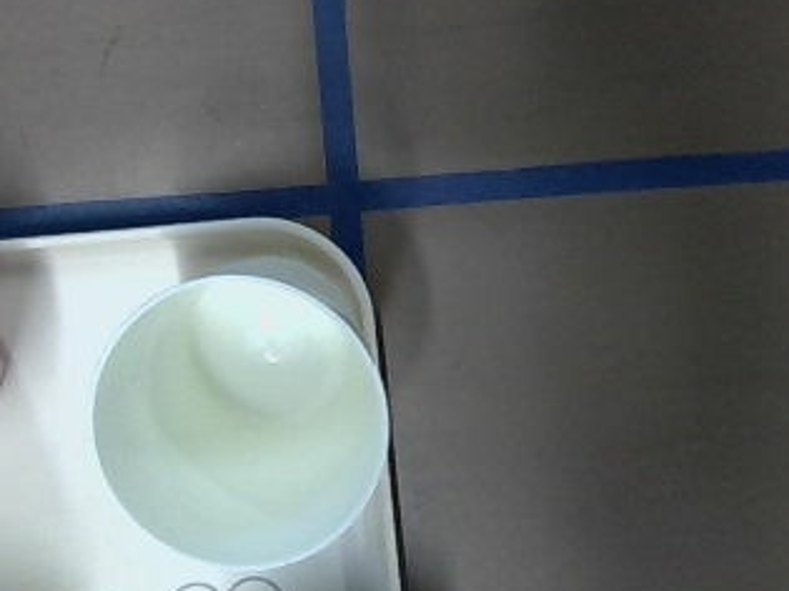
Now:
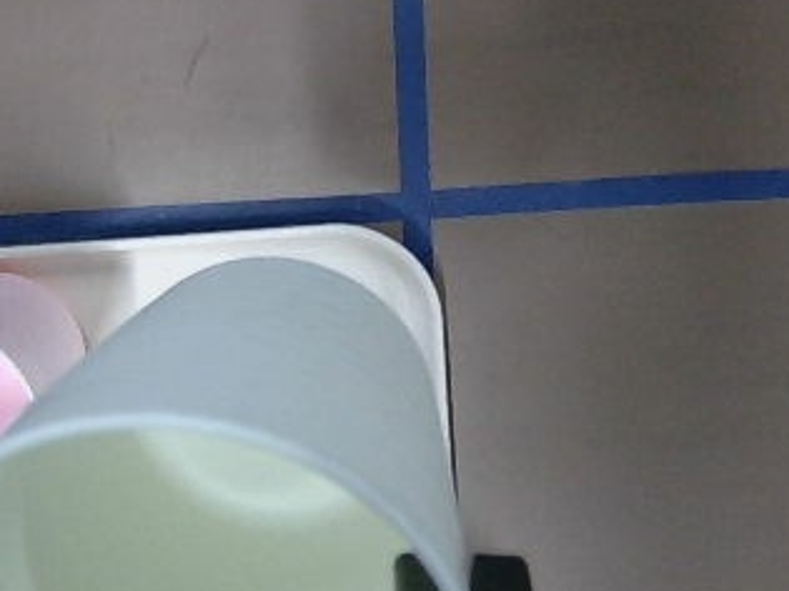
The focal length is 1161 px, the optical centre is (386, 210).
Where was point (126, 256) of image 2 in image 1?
[43, 255]
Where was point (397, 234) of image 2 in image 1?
[325, 228]
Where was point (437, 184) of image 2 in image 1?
[364, 175]
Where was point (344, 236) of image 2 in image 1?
[270, 231]
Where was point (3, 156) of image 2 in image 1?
out of view
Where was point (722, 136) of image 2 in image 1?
[662, 120]
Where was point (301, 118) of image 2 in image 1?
[221, 110]
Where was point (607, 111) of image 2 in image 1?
[540, 96]
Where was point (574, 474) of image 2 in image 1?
[519, 483]
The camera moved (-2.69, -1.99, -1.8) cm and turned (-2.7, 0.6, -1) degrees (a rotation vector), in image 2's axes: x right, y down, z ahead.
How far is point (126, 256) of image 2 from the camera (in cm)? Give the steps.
Match in image 1: (43, 255)
Lens distortion: small
Corrected for the turn = (43, 255) rotated by (2.7, -0.6, 1) degrees = (30, 194)
Disparity in x = 30 - 126 = -96 px
Pixels from centre = 30 - 386 = -356 px
Depth = (focal length * move right - pixels from centre * move ahead) / disparity = (1161 * (-2.69) - (-356) * (-1.8)) / (-96) = (-3123.09 - 640.8) / (-96) = -3763.89 / (-96) = 39.2 cm
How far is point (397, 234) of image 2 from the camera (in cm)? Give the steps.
Match in image 1: (325, 228)
Lens distortion: small
Corrected for the turn = (325, 228) rotated by (2.7, -0.6, 1) degrees = (313, 172)
Disparity in x = 313 - 397 = -84 px
Pixels from centre = 313 - 386 = -73 px
Depth = (focal length * move right - pixels from centre * move ahead) / disparity = (1161 * (-2.69) - (-73) * (-1.8)) / (-84) = (-3123.09 - 131.4) / (-84) = -3254.49 / (-84) = 38.7 cm
